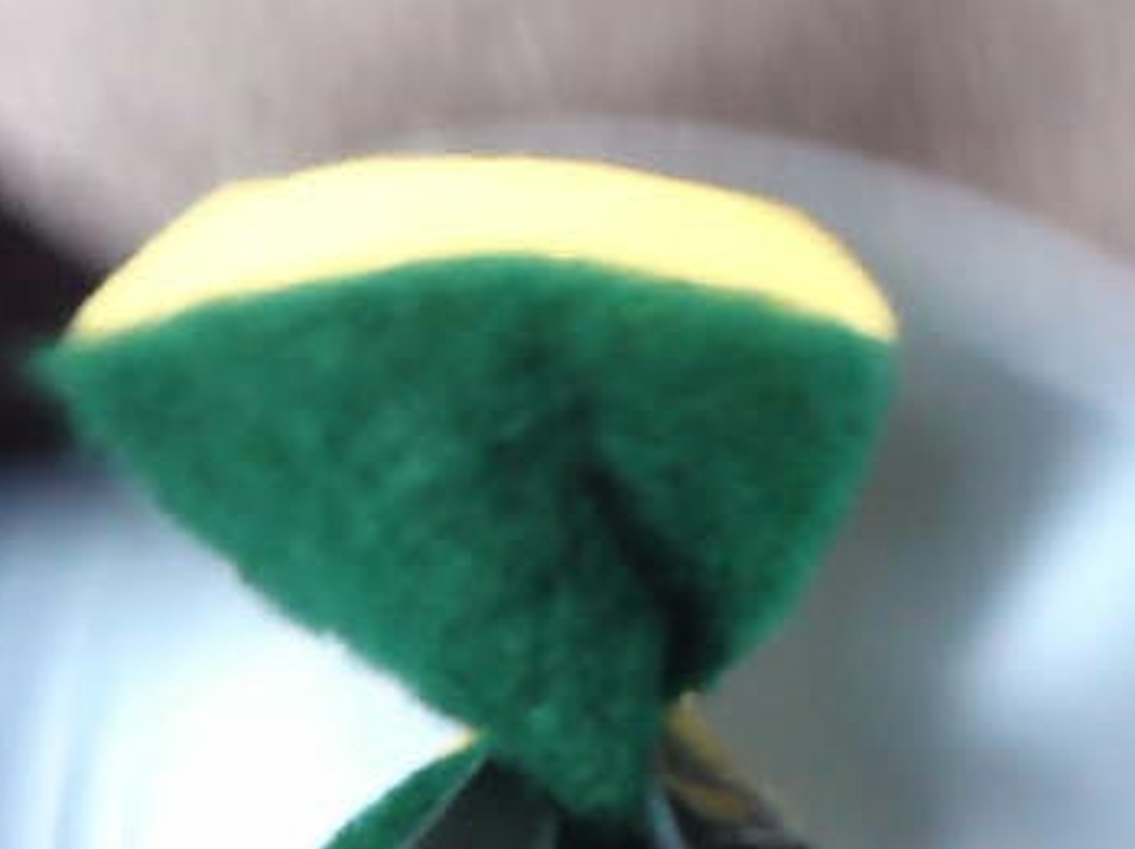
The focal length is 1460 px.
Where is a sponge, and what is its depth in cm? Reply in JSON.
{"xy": [528, 421], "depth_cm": 10.9}
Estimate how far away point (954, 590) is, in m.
0.25
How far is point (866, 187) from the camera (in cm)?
27.9
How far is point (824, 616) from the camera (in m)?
0.26
